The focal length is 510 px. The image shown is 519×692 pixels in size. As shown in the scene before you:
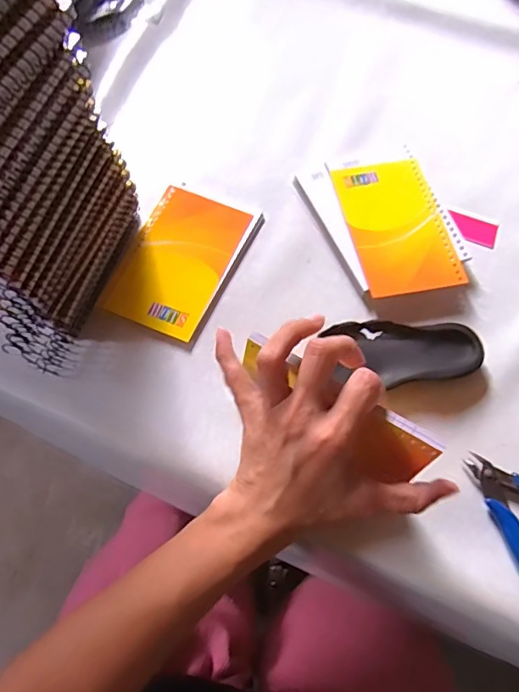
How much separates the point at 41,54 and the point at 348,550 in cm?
34.1

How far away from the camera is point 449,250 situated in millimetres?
420

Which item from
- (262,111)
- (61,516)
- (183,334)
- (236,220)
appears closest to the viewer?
(183,334)

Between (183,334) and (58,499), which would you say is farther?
(58,499)

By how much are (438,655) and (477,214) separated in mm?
380

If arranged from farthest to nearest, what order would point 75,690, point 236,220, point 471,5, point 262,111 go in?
point 471,5
point 262,111
point 236,220
point 75,690

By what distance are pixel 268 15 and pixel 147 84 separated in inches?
6.36

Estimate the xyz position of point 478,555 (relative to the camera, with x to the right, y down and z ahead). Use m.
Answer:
(0.147, 0.140, 0.345)

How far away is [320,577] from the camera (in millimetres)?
510

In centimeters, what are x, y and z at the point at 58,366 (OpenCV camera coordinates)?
(-14.8, 1.5, 37.9)

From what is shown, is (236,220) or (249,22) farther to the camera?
(249,22)

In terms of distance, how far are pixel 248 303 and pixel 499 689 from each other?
1023 mm

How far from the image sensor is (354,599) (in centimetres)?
47.8

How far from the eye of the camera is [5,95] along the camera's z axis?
0.238 metres

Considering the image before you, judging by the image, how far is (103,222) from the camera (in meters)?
0.377

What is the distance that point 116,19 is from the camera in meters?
0.527

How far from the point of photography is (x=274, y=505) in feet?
0.977

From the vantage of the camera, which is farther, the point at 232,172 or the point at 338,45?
the point at 338,45

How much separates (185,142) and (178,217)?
0.084 m

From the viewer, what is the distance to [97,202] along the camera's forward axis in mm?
362

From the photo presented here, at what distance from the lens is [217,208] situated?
17.37 inches

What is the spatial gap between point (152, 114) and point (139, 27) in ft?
0.472

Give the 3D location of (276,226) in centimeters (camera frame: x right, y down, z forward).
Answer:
(1.4, -10.3, 44.0)
